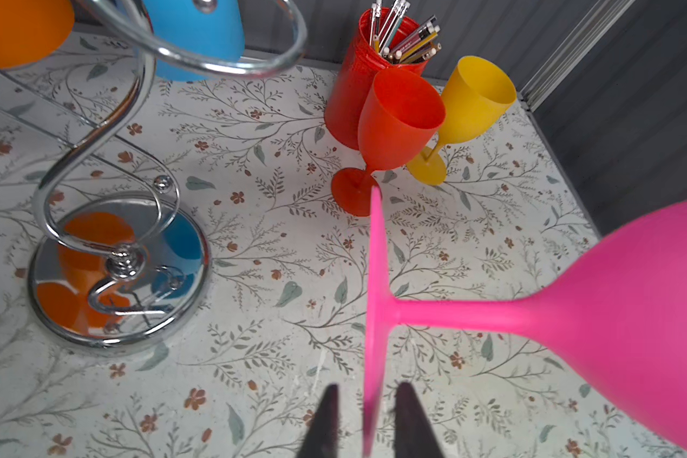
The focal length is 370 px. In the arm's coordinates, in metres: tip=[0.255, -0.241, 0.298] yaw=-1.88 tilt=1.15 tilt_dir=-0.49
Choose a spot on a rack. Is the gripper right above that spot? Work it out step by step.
Rack: pixel (158, 265)
Going straight down, the gripper lands at: (364, 408)
Gap right in the picture ≈ -0.107 m
Gap up in the picture ≈ 0.146 m
Picture right, in the arm's axes = (cos(yaw), sin(yaw)) = (cos(-1.88), sin(-1.88)) = (-0.304, -0.953)
Picture up, in the arm's axes = (-sin(yaw), cos(yaw)) = (0.953, -0.304)
Move = gap right × picture right + gap up × picture up = -0.107 × (-0.304, -0.953) + 0.146 × (0.953, -0.304) = (0.172, 0.058) m
Goal = tip + move = (0.255, -0.241) + (0.172, 0.058) = (0.427, -0.183) m
Distance to move = √(0.172² + 0.058²) = 0.182 m
Lined up (within 0.02 m)? 0.182 ≥ 0.02, so no
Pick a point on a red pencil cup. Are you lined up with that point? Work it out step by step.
Red pencil cup: pixel (364, 62)
Going straight down, the gripper lands at: (364, 408)
Gap right in the picture ≈ 0.059 m
Gap up in the picture ≈ 0.371 m
Picture right, in the arm's axes = (cos(yaw), sin(yaw)) = (cos(-1.88), sin(-1.88)) = (-0.304, -0.953)
Picture up, in the arm's axes = (-sin(yaw), cos(yaw)) = (0.953, -0.304)
Move = gap right × picture right + gap up × picture up = 0.059 × (-0.304, -0.953) + 0.371 × (0.953, -0.304) = (0.336, -0.169) m
Goal = tip + move = (0.255, -0.241) + (0.336, -0.169) = (0.591, -0.410) m
Distance to move = √(0.336² + (-0.169)²) = 0.376 m
Lined up (within 0.02 m)? 0.376 ≥ 0.02, so no
